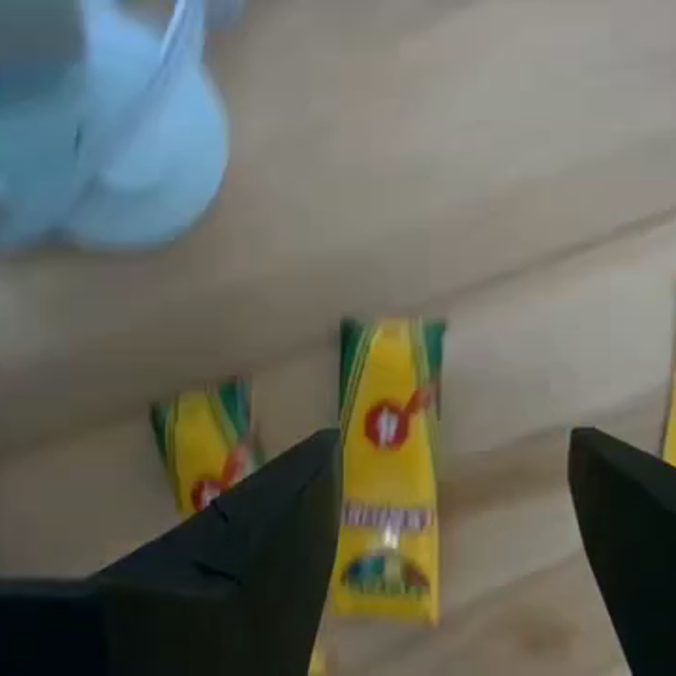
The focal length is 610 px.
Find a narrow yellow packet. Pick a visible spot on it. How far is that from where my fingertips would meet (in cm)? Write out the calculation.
Where the fingertips would meet: at (461, 450), depth ≈ 11.0 cm
Narrow yellow packet: at (385, 569), depth ≈ 18.7 cm
Ahead = object depth − fingertip depth = 18.7 − 11.0 = 7.7 cm
Right of the fingertips ≈ -1.6 cm
Down from the fingertips ≈ 5.1 cm
Total distance = √(ahead² + right² + down²) = √(7.7² + (-1.6)² + 5.1²) = 9.4 cm
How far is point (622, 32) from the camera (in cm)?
21.9
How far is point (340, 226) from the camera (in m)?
0.210
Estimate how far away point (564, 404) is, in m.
0.209
